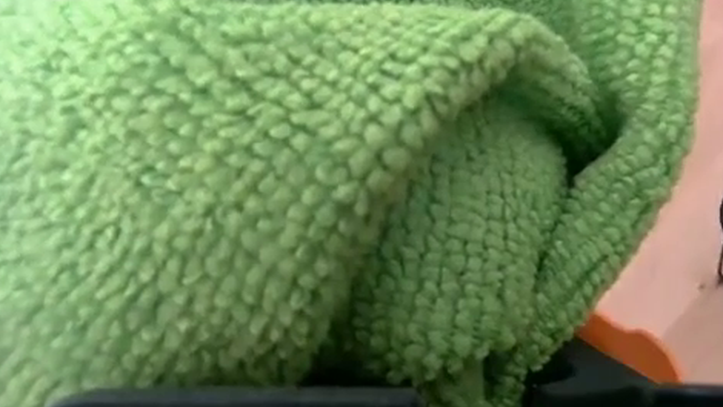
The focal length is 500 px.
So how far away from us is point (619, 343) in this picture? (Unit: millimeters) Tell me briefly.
Along the camera's viewing axis, point (619, 343) is 269mm out.
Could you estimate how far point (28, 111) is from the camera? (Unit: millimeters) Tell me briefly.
Relative to the camera, point (28, 111) sits at a depth of 68mm.
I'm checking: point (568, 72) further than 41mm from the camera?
yes
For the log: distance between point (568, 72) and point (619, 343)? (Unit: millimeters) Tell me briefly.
The actual distance between point (568, 72) and point (619, 343) is close to 254mm.
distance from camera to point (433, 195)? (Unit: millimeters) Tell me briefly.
Measured from the camera, point (433, 195) is 63mm away.
